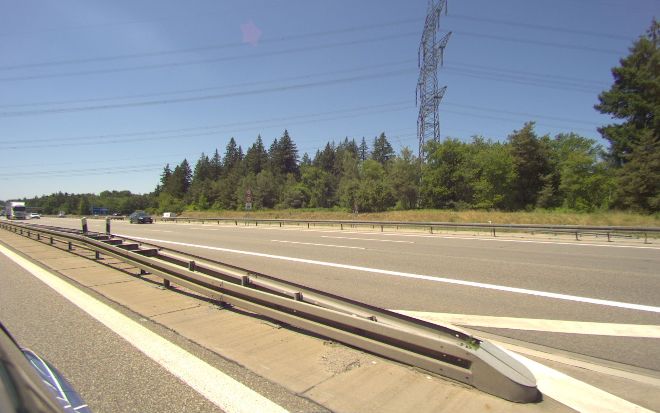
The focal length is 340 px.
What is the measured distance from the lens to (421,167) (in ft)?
236

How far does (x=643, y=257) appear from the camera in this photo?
414 inches

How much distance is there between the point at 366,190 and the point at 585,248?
56267 millimetres

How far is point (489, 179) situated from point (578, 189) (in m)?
11.9

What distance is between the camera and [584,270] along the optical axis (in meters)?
8.40

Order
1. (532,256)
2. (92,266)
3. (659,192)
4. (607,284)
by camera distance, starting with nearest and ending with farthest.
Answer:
(607,284) < (92,266) < (532,256) < (659,192)

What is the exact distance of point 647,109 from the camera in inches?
1859

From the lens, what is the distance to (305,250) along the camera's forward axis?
1331cm

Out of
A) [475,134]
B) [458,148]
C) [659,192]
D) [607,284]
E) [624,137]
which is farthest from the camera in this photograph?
[458,148]

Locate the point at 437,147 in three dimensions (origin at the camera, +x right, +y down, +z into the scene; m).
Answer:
(22.67, -11.33, 69.17)

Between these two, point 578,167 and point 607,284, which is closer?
point 607,284

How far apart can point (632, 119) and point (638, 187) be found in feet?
33.0

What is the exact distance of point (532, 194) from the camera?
6019 cm

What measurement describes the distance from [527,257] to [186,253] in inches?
454

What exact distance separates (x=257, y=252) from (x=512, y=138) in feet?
206

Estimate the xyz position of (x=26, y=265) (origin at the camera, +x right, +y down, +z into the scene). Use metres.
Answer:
(-8.60, 1.67, 9.89)

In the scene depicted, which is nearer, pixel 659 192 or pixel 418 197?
pixel 659 192

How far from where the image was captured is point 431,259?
10340 millimetres

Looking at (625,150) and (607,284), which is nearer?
(607,284)

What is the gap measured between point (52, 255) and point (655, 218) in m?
53.0

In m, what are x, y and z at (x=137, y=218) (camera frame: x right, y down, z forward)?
(-26.35, 1.79, 48.19)

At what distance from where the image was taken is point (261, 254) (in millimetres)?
11966

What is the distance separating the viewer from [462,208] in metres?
62.3
